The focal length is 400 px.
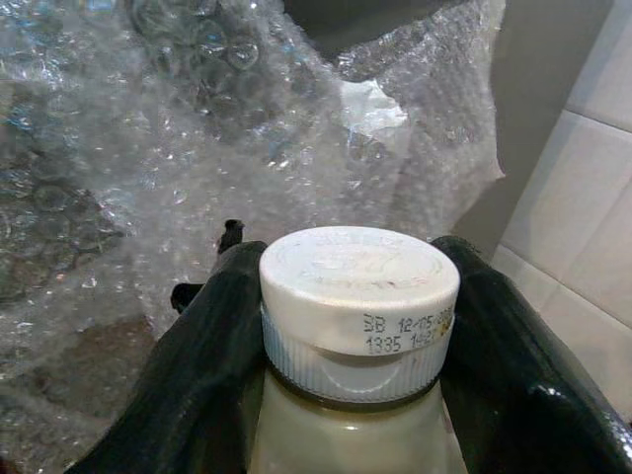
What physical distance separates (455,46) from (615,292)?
0.465 m

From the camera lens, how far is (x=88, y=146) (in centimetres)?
12.8

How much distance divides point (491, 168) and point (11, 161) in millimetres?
282

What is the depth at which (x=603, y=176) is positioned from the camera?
1.660ft

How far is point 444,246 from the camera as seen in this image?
87 mm

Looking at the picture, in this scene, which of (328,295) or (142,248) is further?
(142,248)

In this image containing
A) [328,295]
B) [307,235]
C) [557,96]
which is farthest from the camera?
[557,96]

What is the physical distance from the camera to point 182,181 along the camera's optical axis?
13.9 centimetres

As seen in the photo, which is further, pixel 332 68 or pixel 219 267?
pixel 332 68

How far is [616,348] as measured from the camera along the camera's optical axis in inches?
21.13

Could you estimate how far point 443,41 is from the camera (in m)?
0.229

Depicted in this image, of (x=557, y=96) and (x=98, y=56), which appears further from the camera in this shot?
(x=557, y=96)

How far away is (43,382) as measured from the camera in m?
0.197

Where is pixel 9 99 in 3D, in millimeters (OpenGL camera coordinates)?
(-96, 41, -124)

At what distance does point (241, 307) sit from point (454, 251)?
46mm

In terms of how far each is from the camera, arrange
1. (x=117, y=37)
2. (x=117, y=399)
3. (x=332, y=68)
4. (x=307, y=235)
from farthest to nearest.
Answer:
(x=117, y=399)
(x=332, y=68)
(x=117, y=37)
(x=307, y=235)

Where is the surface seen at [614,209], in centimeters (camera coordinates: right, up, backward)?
(37.9, 2.9, -50.6)

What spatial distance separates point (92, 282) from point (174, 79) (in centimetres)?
8.7

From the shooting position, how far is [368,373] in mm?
62

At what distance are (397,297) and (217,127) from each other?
105 millimetres

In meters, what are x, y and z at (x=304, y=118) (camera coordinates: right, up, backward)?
(-0.005, 0.046, -0.162)

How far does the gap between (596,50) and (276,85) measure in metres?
0.514

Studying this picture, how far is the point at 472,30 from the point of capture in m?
0.240
